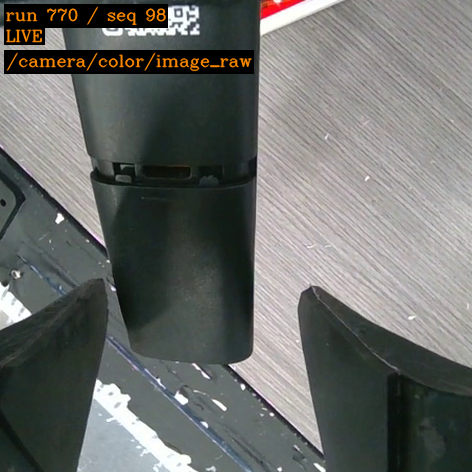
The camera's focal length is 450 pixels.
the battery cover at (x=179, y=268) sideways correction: 0.5 cm to the left
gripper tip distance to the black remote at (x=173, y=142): 6.6 cm
